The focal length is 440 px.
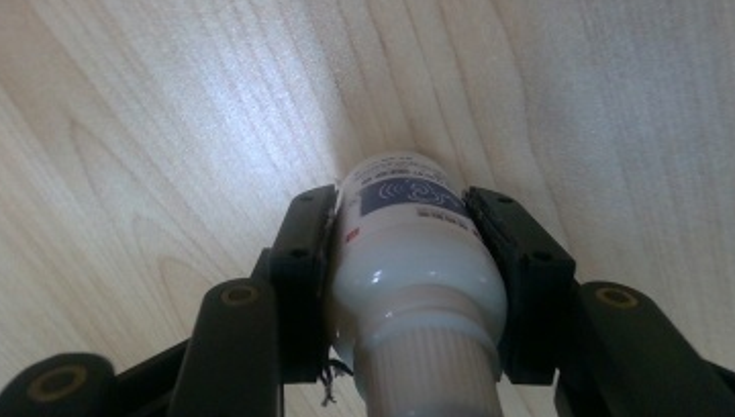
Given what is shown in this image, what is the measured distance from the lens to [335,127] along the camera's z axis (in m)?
0.117

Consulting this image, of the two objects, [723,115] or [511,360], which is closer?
[511,360]

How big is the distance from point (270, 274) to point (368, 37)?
64mm

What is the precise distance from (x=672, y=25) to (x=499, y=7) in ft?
0.132

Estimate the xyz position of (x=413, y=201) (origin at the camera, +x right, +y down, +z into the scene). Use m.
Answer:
(0.008, -0.001, 0.083)

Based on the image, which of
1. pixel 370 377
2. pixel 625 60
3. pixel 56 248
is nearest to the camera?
pixel 370 377

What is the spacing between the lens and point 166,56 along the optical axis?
111mm

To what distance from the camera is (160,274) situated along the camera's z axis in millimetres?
137

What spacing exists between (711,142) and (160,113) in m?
0.143

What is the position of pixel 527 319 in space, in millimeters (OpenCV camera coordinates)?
(28, 19, 78)

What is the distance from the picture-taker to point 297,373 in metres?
0.081

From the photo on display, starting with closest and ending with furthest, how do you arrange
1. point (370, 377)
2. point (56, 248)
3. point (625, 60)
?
point (370, 377) → point (625, 60) → point (56, 248)

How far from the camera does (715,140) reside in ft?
0.374

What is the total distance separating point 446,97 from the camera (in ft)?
0.368

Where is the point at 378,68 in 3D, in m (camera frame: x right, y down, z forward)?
(0.003, -0.035, 0.110)

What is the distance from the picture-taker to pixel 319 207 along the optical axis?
0.092 meters

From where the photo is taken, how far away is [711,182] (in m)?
0.119

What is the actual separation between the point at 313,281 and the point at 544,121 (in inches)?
2.93

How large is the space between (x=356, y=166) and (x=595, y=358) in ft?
0.241

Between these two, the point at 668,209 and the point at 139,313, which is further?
the point at 139,313

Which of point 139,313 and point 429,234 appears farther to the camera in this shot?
point 139,313

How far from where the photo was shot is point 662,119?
0.113m

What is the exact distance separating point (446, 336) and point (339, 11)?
0.079m
